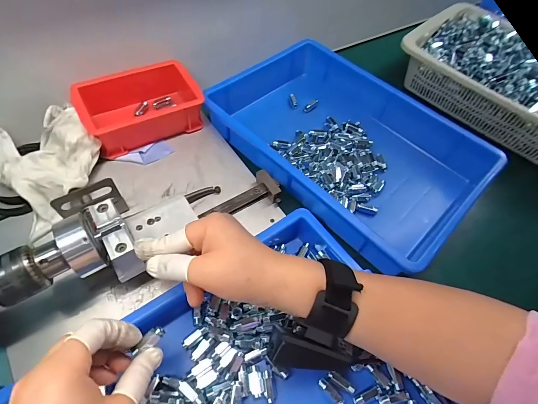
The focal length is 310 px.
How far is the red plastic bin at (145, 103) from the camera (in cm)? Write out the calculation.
Edges: (83, 125), (199, 86)
Actual span: about 16.9 cm
Span in the image = sqrt((199 - 83)^2 + (125 - 86)^2) = 122 px
Distance = focal length * actual span / span in the image = 310 * 16.9 / 122 = 42.9 cm
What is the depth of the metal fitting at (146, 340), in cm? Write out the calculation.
Edges: (133, 357), (162, 328)
Actual span: about 3.4 cm
Span in the image = sqrt((162 - 133)^2 + (357 - 328)^2) = 41 px
Distance = focal length * actual span / span in the image = 310 * 3.4 / 41 = 25.7 cm
